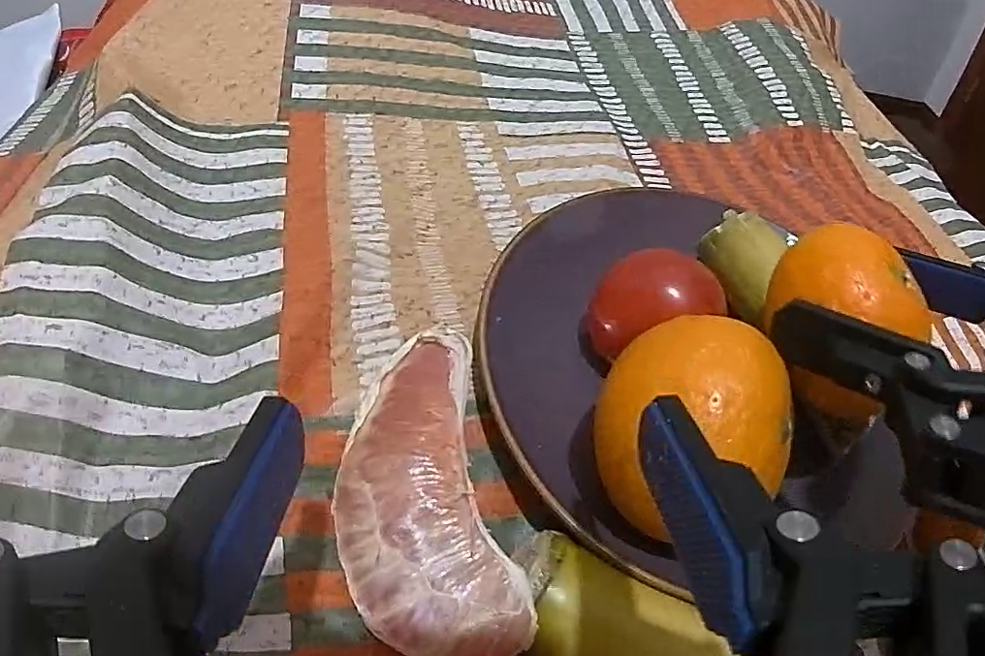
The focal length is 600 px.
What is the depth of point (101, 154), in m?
0.223
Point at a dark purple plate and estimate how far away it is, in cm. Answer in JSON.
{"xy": [539, 378], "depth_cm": 19.4}
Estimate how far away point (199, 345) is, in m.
0.199
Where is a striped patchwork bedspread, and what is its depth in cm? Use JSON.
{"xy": [286, 159], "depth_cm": 27.9}
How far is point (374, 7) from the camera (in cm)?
37.2
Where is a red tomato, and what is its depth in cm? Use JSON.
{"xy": [652, 286], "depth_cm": 19.3}
